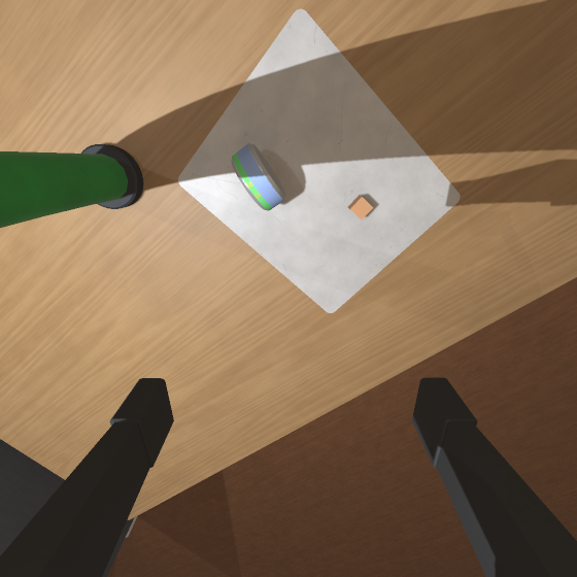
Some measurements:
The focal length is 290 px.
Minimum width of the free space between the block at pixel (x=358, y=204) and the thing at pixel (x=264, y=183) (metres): 0.10
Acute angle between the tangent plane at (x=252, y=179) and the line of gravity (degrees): 88
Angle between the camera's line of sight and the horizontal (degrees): 66
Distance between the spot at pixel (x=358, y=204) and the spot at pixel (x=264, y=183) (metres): 0.15
